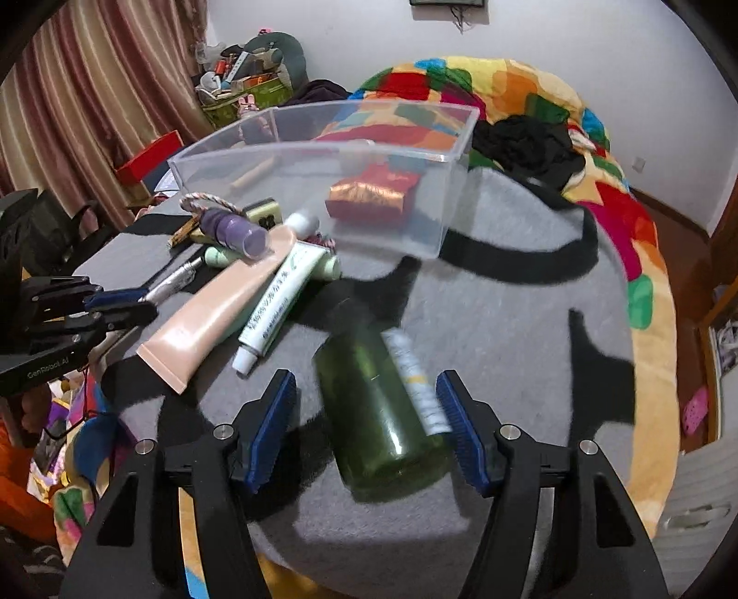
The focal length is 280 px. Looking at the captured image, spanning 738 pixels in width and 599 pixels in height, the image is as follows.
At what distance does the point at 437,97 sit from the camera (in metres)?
0.61

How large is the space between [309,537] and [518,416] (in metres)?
0.10

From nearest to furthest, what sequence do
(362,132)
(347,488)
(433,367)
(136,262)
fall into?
(347,488) < (433,367) < (136,262) < (362,132)

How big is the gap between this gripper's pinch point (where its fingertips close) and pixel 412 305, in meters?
0.05

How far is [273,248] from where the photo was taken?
166mm

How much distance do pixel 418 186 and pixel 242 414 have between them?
5.37 inches

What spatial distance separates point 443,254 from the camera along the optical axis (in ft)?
0.60

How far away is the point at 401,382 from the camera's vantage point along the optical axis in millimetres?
97

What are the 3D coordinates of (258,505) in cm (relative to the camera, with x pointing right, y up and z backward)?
(-4.3, -8.3, -9.1)

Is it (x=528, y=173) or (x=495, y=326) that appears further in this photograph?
(x=528, y=173)

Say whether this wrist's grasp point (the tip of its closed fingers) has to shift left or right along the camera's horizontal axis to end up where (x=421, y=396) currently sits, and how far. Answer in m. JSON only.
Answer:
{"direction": "right", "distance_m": 0.020}

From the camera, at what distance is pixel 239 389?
0.419 ft

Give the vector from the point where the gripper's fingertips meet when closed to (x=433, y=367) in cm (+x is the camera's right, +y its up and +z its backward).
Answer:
(3.3, 0.7, -0.2)

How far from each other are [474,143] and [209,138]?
18.99 inches

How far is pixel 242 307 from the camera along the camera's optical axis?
0.464ft

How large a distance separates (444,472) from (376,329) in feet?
0.22

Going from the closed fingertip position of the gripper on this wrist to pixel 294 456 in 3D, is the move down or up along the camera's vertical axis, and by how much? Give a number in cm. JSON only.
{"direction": "down", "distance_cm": 2.7}

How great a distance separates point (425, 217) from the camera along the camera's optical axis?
15.8cm

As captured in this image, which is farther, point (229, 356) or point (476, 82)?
point (476, 82)

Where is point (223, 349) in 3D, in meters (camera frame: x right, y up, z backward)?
(-0.077, -0.024, -0.144)

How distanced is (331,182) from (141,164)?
1.14 m

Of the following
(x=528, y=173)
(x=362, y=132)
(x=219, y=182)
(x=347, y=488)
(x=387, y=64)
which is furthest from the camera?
(x=387, y=64)

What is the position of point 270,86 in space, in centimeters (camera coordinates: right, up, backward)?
(-56.7, 134.3, -129.7)

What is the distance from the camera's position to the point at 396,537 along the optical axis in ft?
0.27

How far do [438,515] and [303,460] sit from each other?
0.06 metres

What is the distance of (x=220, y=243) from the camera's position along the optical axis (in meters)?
0.17

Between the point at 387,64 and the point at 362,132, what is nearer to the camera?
the point at 362,132
